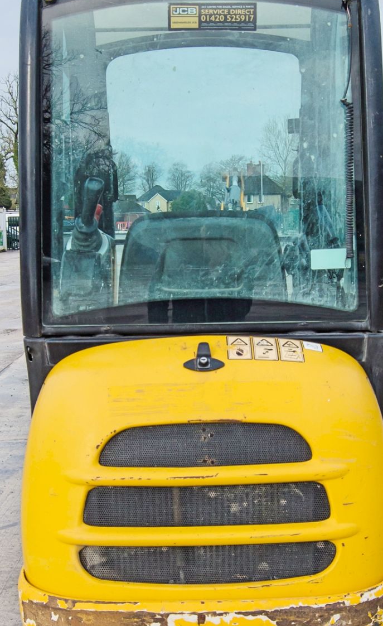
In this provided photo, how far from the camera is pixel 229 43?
327 centimetres

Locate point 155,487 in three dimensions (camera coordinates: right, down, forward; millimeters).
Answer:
(-105, 510, 2602)

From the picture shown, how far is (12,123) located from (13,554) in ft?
183

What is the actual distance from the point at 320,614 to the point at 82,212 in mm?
1602

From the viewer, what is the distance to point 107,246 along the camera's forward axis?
326cm

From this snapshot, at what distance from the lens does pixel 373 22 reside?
313 centimetres

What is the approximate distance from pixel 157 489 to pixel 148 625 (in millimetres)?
400

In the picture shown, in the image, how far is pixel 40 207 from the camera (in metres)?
3.15

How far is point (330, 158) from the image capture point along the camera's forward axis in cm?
322

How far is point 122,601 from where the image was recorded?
2.59 metres

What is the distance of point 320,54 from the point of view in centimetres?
322

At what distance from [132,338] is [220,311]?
320 mm

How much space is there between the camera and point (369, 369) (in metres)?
3.12

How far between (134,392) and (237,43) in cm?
137

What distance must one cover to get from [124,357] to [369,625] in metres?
1.13

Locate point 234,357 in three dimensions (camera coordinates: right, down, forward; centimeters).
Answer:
(13, 14, 281)

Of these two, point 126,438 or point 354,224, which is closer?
point 126,438

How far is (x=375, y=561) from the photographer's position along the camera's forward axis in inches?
104

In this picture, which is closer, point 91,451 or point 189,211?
point 91,451

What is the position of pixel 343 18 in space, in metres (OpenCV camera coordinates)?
(0.53, -1.02, 3.19)

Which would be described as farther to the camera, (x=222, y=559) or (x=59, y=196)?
(x=59, y=196)
